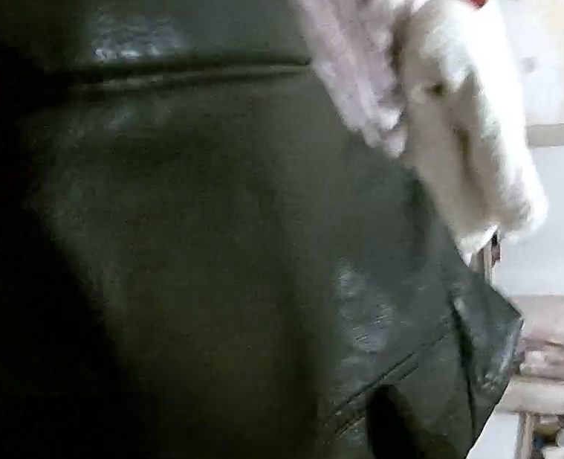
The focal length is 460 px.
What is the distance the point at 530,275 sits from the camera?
67.52 inches

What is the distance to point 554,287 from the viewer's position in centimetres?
158.9

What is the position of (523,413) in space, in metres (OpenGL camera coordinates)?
(0.883, -0.623, -1.357)

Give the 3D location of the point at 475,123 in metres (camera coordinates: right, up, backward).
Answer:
(0.191, 0.105, -0.411)

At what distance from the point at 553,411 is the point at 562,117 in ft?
3.232

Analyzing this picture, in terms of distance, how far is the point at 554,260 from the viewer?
5.355ft

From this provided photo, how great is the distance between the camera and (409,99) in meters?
0.426

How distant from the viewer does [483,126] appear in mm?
409

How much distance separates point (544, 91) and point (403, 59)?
1.185m

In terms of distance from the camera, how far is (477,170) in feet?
1.438

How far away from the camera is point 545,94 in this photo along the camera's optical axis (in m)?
1.278

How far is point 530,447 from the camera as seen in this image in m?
1.273

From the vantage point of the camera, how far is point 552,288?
1.592 metres

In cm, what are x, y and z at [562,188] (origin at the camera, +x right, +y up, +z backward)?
(105.2, 17.1, -146.0)
